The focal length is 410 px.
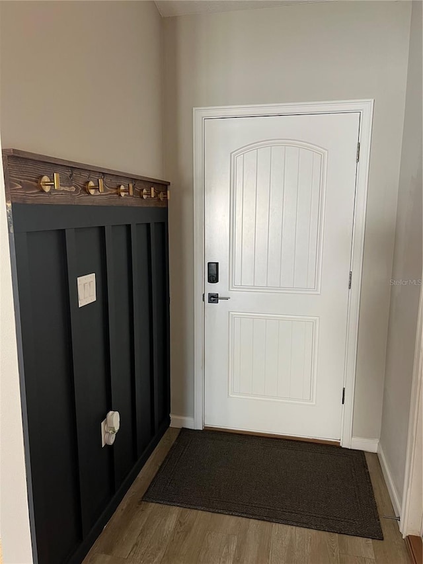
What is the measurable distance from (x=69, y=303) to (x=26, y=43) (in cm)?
88

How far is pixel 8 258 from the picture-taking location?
0.78 meters

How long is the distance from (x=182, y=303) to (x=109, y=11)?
164 centimetres

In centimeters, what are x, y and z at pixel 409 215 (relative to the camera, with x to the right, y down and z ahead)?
(101, -34, 208)

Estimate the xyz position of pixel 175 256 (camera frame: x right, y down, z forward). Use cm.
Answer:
(-24, -17, 268)

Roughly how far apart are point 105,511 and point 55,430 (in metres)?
0.68

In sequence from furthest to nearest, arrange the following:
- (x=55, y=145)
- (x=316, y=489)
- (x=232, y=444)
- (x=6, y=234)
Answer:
(x=232, y=444) > (x=316, y=489) > (x=55, y=145) > (x=6, y=234)

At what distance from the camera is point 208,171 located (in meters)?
2.54

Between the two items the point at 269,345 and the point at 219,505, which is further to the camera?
the point at 269,345

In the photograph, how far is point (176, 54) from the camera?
8.16 ft

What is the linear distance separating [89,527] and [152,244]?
1436mm

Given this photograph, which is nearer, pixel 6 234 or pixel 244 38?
pixel 6 234

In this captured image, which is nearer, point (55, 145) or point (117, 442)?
point (55, 145)

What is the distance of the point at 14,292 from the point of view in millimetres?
1252

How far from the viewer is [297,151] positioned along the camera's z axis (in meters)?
2.41

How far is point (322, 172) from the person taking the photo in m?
2.39

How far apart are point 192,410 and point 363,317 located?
1.29 meters

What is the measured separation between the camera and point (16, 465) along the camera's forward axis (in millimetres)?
845

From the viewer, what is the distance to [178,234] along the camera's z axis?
2650mm

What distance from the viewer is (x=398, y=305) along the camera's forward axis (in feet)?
7.29

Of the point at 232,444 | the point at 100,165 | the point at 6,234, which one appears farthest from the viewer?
the point at 232,444

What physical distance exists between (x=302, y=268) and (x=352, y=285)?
313 mm

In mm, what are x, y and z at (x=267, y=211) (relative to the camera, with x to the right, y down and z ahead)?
(342, -429, 2496)
